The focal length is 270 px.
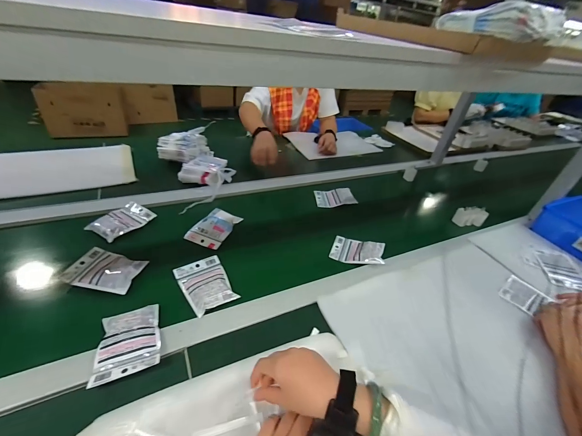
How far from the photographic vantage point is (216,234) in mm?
705

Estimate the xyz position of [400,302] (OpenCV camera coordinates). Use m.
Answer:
(0.245, 0.189, 0.611)

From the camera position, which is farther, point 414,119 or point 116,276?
point 414,119

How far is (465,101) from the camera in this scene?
108.5 centimetres

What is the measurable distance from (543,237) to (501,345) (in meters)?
0.493

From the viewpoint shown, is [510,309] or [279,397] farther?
[510,309]

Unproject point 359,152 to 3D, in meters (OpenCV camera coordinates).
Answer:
(0.303, -0.286, 1.204)

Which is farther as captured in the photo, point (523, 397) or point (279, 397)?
point (523, 397)

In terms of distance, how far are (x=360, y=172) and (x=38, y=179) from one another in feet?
3.774

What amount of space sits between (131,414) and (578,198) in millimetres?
1354

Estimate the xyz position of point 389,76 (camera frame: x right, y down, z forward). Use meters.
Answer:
(0.179, -0.256, 0.496)

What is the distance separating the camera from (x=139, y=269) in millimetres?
585

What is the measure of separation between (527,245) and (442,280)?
1.370 ft

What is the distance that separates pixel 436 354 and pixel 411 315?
8.4 centimetres

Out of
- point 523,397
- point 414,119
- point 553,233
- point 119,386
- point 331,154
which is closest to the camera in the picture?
point 119,386

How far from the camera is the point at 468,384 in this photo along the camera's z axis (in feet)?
1.717

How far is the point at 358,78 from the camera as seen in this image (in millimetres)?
517

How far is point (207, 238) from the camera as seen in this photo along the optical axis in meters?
0.696

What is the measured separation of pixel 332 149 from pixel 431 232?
510 mm

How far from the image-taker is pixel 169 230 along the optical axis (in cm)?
77.3

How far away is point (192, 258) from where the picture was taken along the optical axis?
31.66 inches

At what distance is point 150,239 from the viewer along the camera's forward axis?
729 mm

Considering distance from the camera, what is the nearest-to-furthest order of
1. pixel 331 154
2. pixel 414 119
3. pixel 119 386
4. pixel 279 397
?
pixel 279 397 < pixel 119 386 < pixel 331 154 < pixel 414 119
